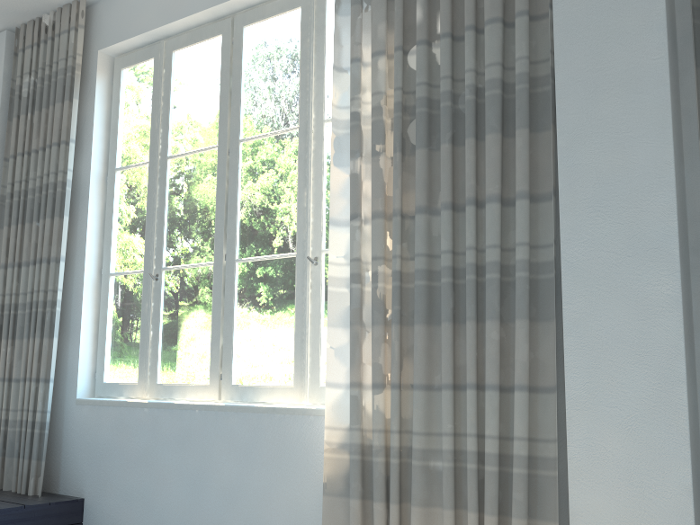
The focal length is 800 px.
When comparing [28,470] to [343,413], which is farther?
[28,470]

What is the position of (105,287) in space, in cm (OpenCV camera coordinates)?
(-137, 14, 444)

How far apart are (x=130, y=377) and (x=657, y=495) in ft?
9.10

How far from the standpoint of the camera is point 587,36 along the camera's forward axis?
2.72 m

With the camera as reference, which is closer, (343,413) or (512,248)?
(512,248)

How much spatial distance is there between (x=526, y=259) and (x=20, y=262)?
318 centimetres

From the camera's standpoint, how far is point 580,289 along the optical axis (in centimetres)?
262

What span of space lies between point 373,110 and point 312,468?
4.93ft

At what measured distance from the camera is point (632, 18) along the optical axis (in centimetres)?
263

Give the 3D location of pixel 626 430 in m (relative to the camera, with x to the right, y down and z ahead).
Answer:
(0.85, 0.52, 2.48)

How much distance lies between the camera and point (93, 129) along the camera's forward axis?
454cm

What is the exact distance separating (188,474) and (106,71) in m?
2.40

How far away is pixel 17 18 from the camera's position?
4894mm

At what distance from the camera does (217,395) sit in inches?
151

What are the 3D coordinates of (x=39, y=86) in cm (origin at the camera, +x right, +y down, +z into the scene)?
(-187, -106, 476)

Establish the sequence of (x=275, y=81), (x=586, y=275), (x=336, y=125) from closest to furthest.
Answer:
(x=586, y=275), (x=336, y=125), (x=275, y=81)

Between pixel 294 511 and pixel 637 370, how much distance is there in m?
1.58

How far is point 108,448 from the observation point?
4104mm

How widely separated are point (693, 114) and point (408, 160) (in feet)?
3.46

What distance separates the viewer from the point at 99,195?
4.54 metres

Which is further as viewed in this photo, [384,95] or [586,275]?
[384,95]

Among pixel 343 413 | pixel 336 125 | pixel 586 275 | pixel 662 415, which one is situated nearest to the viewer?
pixel 662 415

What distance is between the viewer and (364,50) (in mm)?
3384
